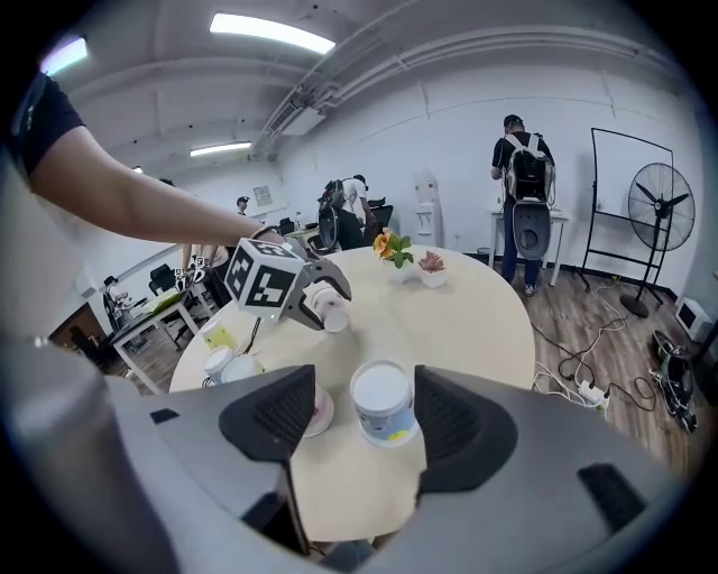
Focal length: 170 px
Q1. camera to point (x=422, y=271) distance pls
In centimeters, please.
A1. 41.2cm, roughly.

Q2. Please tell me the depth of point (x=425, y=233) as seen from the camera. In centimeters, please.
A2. 232.2cm, roughly.

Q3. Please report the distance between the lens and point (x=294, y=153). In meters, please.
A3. 3.485m from the camera.

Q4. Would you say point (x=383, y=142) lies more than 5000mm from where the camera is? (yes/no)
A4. No

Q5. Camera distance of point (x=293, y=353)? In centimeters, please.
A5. That's 30.8cm.

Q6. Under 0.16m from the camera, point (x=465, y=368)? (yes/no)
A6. No

